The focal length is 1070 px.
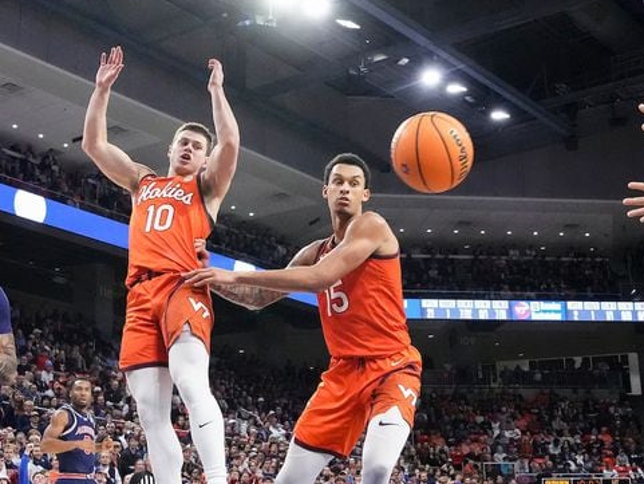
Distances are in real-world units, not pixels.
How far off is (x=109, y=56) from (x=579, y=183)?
84.2ft

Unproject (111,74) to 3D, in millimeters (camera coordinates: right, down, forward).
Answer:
(-1075, -855, 5372)

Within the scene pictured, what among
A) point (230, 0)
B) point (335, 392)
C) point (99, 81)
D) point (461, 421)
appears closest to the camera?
point (335, 392)

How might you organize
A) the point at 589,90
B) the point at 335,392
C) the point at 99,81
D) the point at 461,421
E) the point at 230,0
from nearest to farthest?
the point at 335,392 → the point at 99,81 → the point at 230,0 → the point at 589,90 → the point at 461,421

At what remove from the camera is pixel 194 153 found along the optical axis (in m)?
5.31

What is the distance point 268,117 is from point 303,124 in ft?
4.04

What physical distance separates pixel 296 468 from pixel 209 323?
2.89 feet

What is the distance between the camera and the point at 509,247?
33.9 m

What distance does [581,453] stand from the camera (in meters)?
30.7

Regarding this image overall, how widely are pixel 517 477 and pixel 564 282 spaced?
22.2 ft

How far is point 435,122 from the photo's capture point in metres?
5.76

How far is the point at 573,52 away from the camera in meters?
26.5

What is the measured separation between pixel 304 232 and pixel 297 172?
444 centimetres

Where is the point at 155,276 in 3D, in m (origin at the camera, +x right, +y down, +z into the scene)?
(-0.79, 0.16, 5.07)

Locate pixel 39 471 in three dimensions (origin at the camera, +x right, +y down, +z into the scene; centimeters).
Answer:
(-352, 284, 1326)

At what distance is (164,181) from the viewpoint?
17.4 ft

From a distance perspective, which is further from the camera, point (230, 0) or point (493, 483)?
point (493, 483)

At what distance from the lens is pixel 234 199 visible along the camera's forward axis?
28430mm

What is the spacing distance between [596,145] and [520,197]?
266 centimetres

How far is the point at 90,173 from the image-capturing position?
26.0 meters

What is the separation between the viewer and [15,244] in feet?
83.1

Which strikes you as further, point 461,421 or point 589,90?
point 461,421

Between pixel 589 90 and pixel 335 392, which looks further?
pixel 589 90
